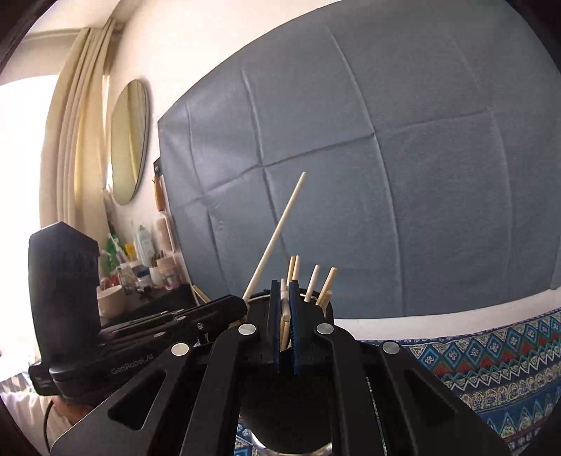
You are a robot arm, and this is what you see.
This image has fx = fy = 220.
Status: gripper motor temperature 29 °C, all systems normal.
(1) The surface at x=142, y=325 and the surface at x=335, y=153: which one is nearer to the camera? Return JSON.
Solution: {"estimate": "surface at x=142, y=325"}
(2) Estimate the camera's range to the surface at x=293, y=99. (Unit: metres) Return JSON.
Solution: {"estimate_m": 0.328}
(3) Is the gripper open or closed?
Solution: The gripper looks closed or nearly closed.
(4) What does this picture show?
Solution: A black gripper is at a dark container holding several thin, light-coloured sticks, with a patterned cloth and a large grey panel behind it.
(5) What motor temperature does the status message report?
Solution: 29 °C
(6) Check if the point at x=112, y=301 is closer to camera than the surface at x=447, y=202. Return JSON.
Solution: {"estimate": false}
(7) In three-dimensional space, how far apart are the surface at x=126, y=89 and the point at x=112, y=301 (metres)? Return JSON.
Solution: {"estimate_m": 0.929}
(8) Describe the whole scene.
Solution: In the foreground, a black gripper reaches towards a dark container with pale sticks poking out of it. A blue patterned fabric lies to the right, and a large grey covering fills much of the background. On the left are a cream curtain, a round mirror on the wall and a cluster of small bottles and containers.
